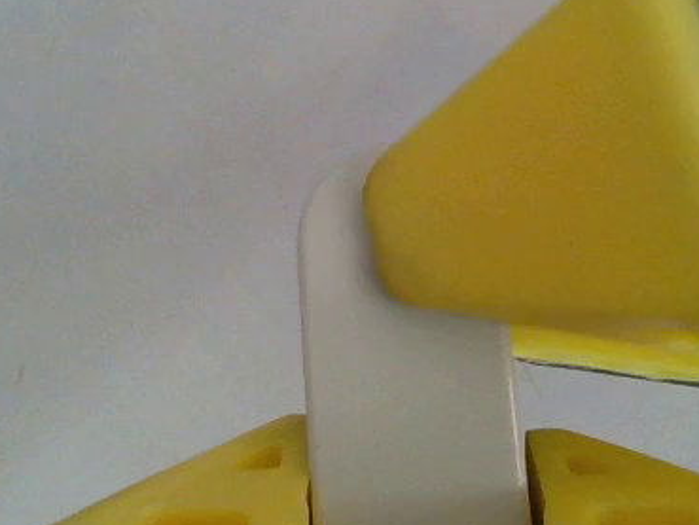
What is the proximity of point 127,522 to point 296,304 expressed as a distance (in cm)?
23.5

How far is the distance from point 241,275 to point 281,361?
39 mm

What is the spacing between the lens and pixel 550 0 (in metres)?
0.526

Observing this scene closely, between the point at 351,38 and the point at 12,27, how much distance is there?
0.172 metres

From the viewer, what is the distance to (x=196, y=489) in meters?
0.078

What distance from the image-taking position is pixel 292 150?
351 mm

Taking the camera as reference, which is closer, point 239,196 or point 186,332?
point 186,332

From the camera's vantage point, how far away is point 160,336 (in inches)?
10.99

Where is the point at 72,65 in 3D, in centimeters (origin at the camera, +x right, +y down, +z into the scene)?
(-12.0, -8.6, 32.9)

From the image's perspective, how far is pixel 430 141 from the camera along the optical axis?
7.0cm

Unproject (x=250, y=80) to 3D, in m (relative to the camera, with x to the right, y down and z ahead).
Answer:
(-0.048, -0.089, 0.365)

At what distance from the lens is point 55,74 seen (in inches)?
12.71

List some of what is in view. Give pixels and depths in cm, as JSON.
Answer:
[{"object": "stapler", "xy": [400, 359], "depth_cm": 7.4}, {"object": "table", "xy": [40, 112], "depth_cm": 31.0}]

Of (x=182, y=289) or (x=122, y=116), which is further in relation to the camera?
(x=122, y=116)

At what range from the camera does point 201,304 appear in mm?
292

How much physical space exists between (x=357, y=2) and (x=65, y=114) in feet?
0.634

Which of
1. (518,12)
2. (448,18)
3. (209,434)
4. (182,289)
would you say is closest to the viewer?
(209,434)

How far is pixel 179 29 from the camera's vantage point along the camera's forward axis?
0.365m
